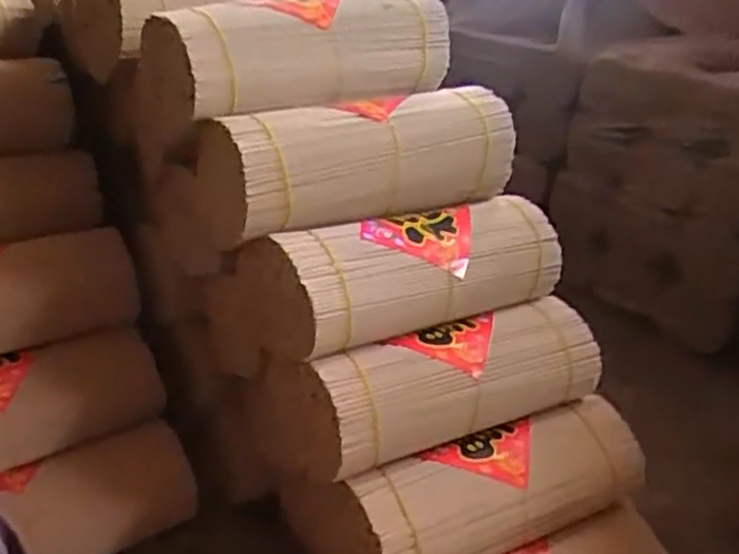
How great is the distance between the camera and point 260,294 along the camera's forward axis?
2.358 feet

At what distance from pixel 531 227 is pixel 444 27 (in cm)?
25.1

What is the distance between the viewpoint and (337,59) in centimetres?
75.2

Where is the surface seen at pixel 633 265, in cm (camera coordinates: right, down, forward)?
(48.4, -2.2, 136.2)

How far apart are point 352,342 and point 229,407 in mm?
231

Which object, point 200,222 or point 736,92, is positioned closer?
point 200,222

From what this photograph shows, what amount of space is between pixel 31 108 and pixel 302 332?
50.4 centimetres

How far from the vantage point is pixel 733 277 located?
48.96 inches

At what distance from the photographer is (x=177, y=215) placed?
0.82 metres

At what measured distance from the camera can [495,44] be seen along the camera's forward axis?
61.78 inches

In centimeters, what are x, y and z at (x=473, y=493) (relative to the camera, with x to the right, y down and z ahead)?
(9.9, 20.7, 70.6)

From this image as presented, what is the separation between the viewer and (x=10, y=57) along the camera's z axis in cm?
88.7

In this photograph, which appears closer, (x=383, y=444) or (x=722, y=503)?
(x=383, y=444)

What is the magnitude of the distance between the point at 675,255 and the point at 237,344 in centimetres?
83.5

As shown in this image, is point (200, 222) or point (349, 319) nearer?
point (349, 319)

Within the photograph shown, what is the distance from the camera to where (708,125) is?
4.271 feet

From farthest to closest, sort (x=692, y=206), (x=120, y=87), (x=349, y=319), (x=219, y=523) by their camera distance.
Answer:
(x=692, y=206), (x=120, y=87), (x=219, y=523), (x=349, y=319)

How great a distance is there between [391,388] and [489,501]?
0.479 ft

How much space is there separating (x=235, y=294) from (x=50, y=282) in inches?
9.33

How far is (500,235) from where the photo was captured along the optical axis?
2.592 ft

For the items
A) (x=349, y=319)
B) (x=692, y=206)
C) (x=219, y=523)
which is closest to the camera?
(x=349, y=319)

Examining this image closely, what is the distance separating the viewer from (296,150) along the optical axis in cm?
69.7

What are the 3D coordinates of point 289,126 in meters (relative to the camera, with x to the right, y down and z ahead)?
(-0.078, -0.147, 0.701)
